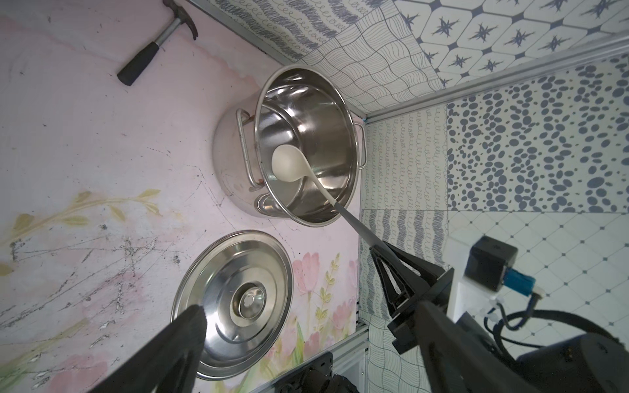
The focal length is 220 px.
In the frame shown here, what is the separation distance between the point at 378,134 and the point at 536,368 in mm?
784

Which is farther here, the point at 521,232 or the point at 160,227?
the point at 521,232

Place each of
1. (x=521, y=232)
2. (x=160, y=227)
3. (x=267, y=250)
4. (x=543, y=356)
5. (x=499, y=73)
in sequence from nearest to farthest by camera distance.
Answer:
(x=543, y=356) → (x=160, y=227) → (x=267, y=250) → (x=521, y=232) → (x=499, y=73)

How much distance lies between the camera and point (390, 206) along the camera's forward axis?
79.9cm

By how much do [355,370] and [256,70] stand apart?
0.89 metres

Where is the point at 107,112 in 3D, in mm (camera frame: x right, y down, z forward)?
(-294, -106, 318)

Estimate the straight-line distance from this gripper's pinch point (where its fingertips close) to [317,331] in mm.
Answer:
606

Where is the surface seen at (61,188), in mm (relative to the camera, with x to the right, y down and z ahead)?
(-323, -3, 285)

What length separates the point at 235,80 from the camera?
0.47 metres

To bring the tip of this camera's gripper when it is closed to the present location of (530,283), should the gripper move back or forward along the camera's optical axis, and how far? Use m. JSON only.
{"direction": "forward", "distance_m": 0.075}

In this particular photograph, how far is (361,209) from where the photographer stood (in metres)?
0.80

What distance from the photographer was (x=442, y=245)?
66.6 centimetres

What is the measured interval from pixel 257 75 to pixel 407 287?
49.0cm

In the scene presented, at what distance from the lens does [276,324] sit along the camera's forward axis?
20.00 inches

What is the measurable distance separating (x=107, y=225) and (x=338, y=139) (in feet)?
1.42

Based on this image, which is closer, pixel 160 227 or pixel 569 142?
pixel 160 227

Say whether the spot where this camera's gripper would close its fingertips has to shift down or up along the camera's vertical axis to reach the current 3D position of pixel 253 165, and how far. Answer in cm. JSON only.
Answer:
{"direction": "up", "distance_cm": 8.5}

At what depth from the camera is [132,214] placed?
0.34 m

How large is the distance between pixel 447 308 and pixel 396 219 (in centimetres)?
58.7

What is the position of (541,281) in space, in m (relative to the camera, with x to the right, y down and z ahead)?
(0.537, 0.198, 0.511)

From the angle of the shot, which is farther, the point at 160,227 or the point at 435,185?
the point at 435,185

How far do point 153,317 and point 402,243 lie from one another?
69.2 cm

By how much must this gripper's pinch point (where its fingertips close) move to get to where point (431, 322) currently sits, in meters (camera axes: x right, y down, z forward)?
(0.047, -0.003, -0.010)

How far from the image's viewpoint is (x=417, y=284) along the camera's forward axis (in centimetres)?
24.2

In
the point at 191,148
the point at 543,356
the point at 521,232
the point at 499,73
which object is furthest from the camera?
the point at 499,73

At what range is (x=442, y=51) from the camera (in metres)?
0.54

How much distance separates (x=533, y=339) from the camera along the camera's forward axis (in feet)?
1.68
